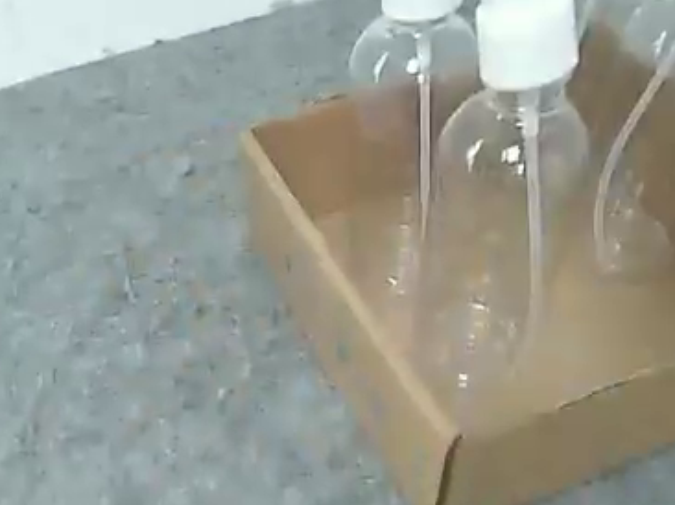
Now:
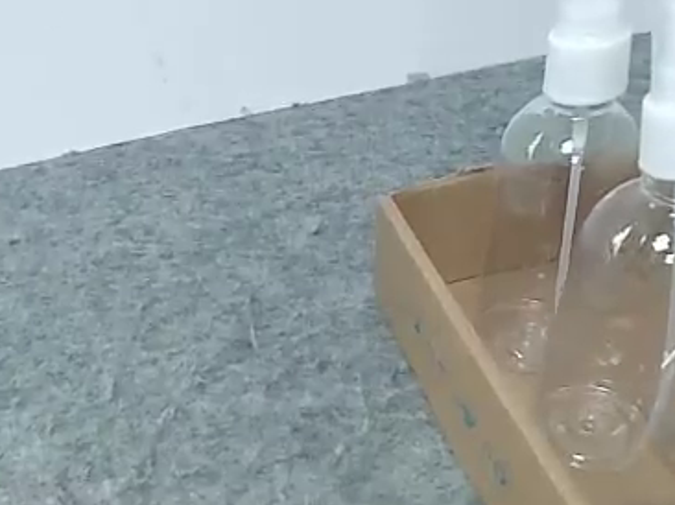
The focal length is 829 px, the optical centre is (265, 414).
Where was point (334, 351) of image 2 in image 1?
[212, 295]
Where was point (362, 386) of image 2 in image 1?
[241, 328]
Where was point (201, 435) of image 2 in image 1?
[83, 396]
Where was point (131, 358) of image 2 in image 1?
[5, 322]
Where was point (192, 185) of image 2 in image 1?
[57, 133]
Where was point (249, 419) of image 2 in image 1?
[131, 374]
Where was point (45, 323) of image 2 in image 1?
out of view
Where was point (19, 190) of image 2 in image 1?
out of view
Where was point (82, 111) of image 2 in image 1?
out of view
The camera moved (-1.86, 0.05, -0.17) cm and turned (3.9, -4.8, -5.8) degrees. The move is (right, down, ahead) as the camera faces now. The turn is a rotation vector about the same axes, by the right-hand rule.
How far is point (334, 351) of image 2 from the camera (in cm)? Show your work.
Match in image 1: (212, 295)
Lens distortion: small
Without the rotation = (212, 295) rotated by (-3.9, 4.8, 5.8) degrees = (291, 351)
Disparity in x = 291 - 334 = -43 px
Pixels from centre = 291 - 265 = 26 px
Depth = (focal length * move right - pixels from centre * move ahead) / disparity = (829 * (-1.86) - 26 * (-0.17)) / (-43) = (-1541.94 - (-4.42)) / (-43) = -1537.52 / (-43) = 35.8 cm
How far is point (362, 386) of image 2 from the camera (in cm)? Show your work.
Match in image 1: (241, 328)
Lens distortion: small
Without the rotation = (241, 328) rotated by (-3.9, 4.8, 5.8) degrees = (316, 386)
Disparity in x = 316 - 362 = -46 px
Pixels from centre = 316 - 265 = 51 px
Depth = (focal length * move right - pixels from centre * move ahead) / disparity = (829 * (-1.86) - 51 * (-0.17)) / (-46) = (-1541.94 - (-8.67)) / (-46) = -1533.27 / (-46) = 33.3 cm
